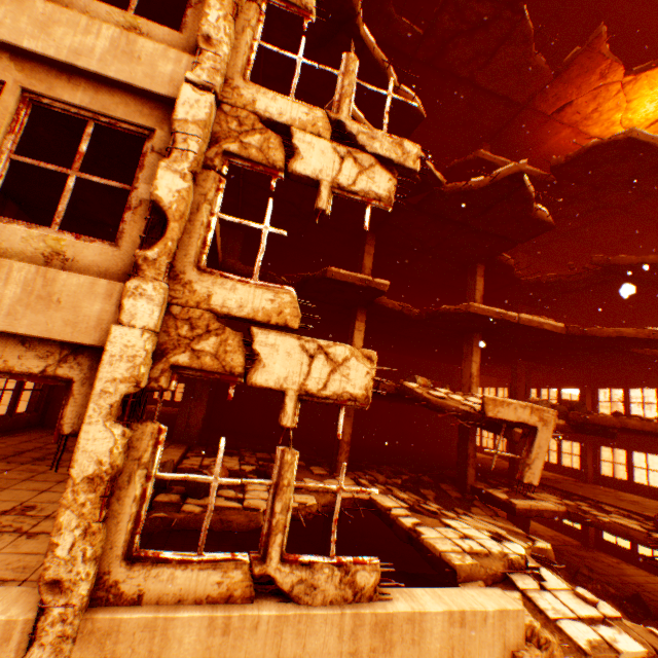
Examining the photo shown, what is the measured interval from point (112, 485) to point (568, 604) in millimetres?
6926

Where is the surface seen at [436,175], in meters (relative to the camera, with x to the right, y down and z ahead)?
(3.19, -4.57, 9.78)

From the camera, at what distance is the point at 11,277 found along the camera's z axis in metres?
3.15

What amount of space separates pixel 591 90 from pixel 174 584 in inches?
720

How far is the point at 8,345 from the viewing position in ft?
10.4

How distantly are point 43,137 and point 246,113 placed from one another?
12.1ft

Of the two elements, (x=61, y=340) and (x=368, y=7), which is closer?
(x=61, y=340)

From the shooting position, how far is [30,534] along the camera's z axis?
4207 millimetres

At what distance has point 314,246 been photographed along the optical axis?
14.5 meters

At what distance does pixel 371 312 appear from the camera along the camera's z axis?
12.4 metres

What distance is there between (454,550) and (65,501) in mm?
6011

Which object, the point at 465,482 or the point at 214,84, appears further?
the point at 465,482

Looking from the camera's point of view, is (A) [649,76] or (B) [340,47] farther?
(A) [649,76]

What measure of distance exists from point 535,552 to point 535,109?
1557 centimetres

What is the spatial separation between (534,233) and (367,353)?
33.4ft

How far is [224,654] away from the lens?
3121mm

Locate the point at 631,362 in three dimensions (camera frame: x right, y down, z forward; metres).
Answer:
(13.11, 1.45, 14.24)

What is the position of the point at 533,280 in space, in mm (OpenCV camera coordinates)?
(9334, -2234, 15047)

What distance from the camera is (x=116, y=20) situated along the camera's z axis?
3.99m

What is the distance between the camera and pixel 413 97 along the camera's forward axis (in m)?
9.75

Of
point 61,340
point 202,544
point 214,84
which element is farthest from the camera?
point 214,84

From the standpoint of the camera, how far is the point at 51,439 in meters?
9.44

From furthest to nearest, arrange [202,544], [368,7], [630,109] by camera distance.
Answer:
[630,109], [368,7], [202,544]
